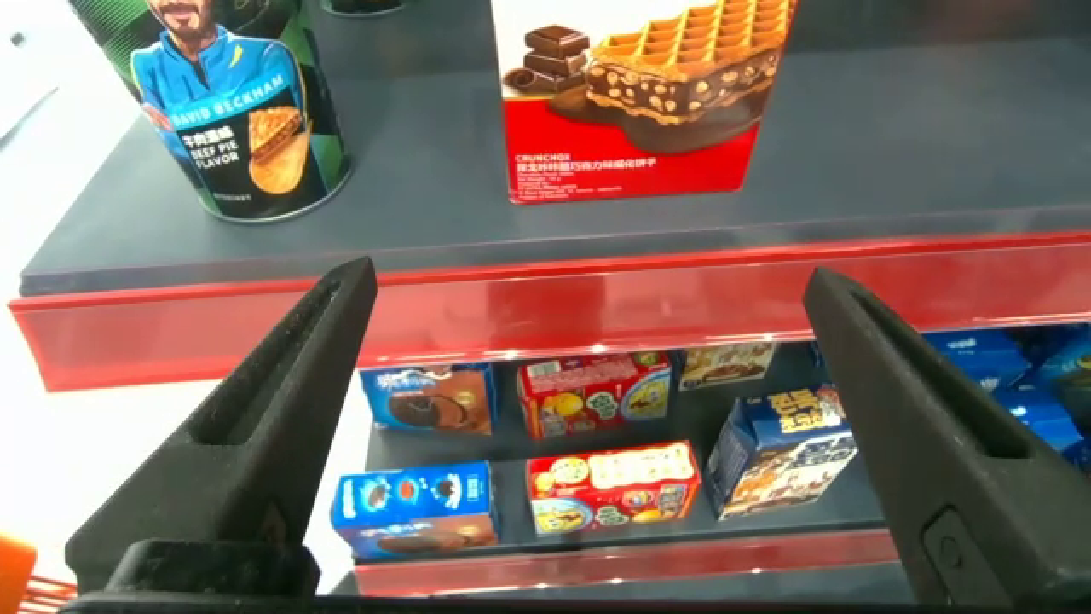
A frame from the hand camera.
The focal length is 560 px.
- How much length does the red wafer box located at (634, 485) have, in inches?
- 5.7 in
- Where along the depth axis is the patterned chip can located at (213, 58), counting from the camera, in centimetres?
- 18.7 cm
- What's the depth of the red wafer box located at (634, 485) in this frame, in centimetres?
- 47.9 cm
